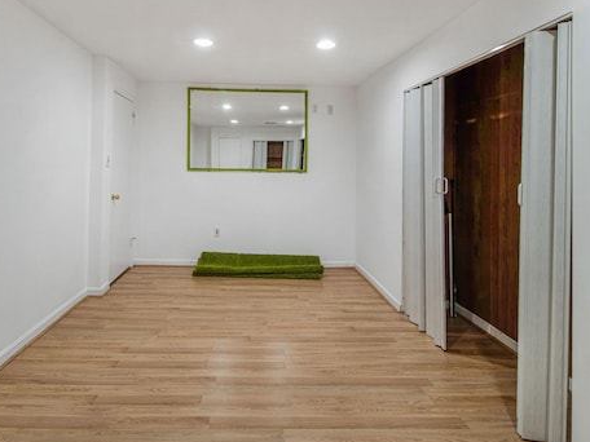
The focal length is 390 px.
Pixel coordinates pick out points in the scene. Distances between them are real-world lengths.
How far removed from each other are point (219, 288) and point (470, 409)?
8.94 feet

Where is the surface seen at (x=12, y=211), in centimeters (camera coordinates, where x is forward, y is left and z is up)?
(244, 192, 6)

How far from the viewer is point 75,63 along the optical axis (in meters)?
3.31

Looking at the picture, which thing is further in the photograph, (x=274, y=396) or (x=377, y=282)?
(x=377, y=282)

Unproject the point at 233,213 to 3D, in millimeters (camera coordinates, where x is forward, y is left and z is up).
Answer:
(5268, 856, 103)

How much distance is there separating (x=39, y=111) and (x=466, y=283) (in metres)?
3.97

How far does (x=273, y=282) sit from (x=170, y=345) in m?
1.98

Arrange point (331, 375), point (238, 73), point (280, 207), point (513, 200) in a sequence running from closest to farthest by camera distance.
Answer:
point (331, 375) → point (513, 200) → point (238, 73) → point (280, 207)

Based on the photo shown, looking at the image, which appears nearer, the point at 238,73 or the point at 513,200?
the point at 513,200

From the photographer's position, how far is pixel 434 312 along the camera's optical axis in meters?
3.20

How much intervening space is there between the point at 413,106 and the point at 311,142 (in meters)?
2.04

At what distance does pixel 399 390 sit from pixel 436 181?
1519 mm

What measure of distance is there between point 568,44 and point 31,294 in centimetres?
358

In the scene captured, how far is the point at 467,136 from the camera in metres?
3.80

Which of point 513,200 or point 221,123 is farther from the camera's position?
point 221,123

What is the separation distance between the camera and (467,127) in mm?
3788

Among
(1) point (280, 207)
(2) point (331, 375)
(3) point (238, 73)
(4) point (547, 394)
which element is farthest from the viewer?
(1) point (280, 207)

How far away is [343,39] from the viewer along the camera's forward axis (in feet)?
11.0

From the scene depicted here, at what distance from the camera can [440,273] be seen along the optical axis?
10.2ft

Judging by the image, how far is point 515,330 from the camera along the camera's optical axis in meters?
3.17

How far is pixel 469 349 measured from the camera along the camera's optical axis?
3144 millimetres

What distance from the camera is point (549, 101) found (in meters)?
1.96

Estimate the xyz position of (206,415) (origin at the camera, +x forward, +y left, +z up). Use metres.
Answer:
(2.09, 0.48, -1.03)
